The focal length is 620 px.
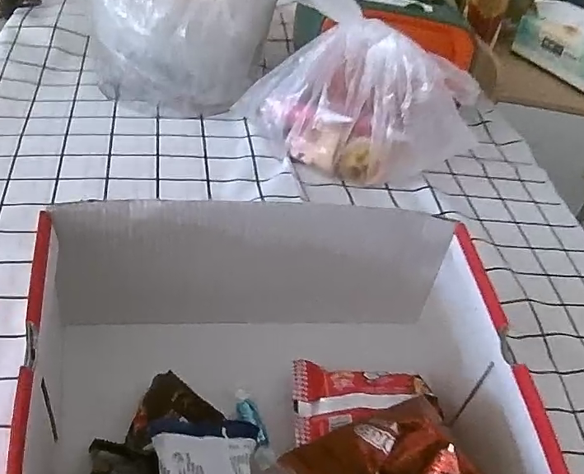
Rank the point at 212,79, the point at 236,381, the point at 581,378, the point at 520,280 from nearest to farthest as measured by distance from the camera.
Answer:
the point at 236,381 < the point at 581,378 < the point at 520,280 < the point at 212,79

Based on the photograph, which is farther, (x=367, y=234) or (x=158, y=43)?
(x=158, y=43)

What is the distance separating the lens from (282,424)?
39.5 cm

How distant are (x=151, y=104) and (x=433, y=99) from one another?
0.998 feet

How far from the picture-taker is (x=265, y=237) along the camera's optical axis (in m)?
0.406

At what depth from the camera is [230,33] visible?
0.615 metres

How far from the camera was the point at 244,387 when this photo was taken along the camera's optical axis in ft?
1.347

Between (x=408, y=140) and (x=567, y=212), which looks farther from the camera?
(x=567, y=212)

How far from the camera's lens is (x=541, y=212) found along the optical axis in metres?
0.657

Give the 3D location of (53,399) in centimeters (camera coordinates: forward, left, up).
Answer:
(34.2, 14.3, -9.6)

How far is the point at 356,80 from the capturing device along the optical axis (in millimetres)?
572

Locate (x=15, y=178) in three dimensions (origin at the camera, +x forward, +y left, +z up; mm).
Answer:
(537, 256, 62)

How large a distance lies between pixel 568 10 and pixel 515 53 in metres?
0.124

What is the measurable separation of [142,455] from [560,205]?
55.6cm

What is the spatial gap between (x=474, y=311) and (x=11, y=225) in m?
0.374

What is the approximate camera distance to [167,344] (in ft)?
1.395

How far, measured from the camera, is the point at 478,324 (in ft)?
1.264

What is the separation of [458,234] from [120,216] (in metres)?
0.226

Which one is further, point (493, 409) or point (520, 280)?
point (520, 280)

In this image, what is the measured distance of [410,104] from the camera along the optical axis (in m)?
0.570

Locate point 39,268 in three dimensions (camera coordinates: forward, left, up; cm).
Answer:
(32.0, 13.8, -1.5)

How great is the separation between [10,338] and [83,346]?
2.17 inches

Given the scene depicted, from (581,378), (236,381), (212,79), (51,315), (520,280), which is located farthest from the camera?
(212,79)
